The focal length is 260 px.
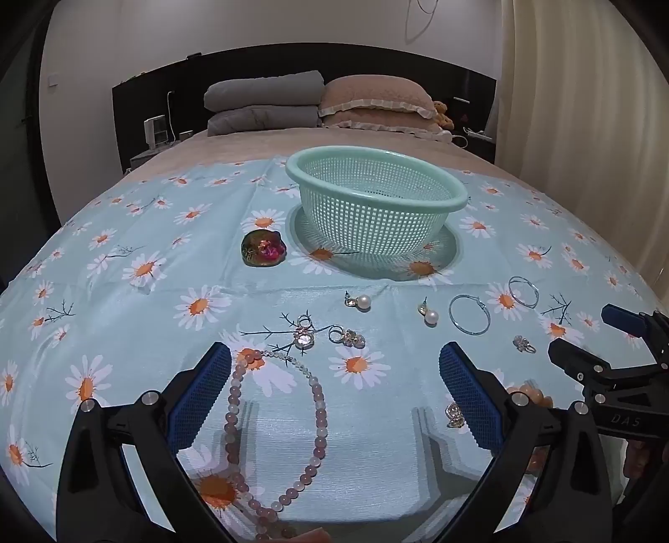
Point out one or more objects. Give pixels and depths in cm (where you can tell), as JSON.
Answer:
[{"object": "daisy-print cloth", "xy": [126, 234], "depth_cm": 29.0}, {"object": "curtain", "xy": [586, 125]}, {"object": "mint-green mesh basket", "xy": [376, 196]}, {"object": "iridescent brooch", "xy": [264, 247], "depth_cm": 24.2}, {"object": "pink bead necklace", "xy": [318, 414]}]

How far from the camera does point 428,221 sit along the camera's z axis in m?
0.22

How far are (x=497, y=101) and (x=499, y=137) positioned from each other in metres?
0.41

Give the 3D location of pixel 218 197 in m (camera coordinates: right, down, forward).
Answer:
(-0.189, -0.122, 0.381)

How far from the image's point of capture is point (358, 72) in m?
1.30

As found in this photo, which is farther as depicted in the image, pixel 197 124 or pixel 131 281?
pixel 197 124

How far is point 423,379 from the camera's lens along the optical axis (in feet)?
0.52

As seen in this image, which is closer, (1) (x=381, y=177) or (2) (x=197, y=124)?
(1) (x=381, y=177)

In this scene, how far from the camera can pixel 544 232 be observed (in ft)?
1.15

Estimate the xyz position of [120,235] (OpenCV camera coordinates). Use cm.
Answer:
(-32.6, -5.5, 29.0)

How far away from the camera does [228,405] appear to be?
13.4 centimetres

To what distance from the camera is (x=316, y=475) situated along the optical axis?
10.8 cm

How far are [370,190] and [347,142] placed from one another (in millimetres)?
539

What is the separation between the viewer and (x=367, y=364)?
6.67 inches

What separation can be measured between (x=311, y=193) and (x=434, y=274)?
144 millimetres

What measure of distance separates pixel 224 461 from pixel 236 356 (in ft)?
0.25

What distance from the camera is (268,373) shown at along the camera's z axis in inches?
6.16
